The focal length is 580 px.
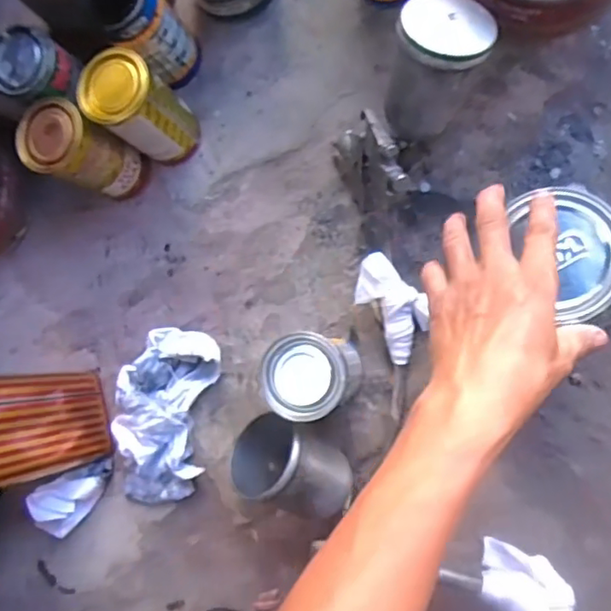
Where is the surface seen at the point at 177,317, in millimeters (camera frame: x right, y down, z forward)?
(-150, 13, 676)

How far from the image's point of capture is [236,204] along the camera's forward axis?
66.4cm

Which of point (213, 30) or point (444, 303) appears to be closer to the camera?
point (444, 303)

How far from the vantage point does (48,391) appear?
0.617 metres

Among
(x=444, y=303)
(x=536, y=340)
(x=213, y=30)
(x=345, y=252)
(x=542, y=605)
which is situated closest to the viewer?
(x=536, y=340)

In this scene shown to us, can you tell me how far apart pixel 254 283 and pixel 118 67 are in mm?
256

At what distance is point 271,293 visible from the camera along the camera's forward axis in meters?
0.642

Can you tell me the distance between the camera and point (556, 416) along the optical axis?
1.842 feet

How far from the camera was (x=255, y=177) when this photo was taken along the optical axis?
0.661 metres

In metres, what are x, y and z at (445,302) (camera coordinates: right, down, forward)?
(0.095, -0.002, 0.395)

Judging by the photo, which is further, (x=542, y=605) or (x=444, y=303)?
(x=542, y=605)

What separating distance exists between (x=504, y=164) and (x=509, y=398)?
340 mm

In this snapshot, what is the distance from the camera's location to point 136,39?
0.602 m

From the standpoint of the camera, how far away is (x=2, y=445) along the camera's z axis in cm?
54.3

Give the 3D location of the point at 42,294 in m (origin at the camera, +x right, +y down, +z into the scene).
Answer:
(-0.341, -0.014, 0.751)

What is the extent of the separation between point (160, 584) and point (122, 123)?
0.493 meters

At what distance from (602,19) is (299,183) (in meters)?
0.349

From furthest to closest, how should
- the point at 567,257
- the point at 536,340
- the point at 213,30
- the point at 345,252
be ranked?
the point at 213,30 → the point at 345,252 → the point at 567,257 → the point at 536,340

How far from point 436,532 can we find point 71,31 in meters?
0.662

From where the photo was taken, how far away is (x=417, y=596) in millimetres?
303

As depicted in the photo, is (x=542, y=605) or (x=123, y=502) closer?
(x=542, y=605)

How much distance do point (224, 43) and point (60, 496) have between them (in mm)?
546

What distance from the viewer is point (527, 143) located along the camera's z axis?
59.1 centimetres
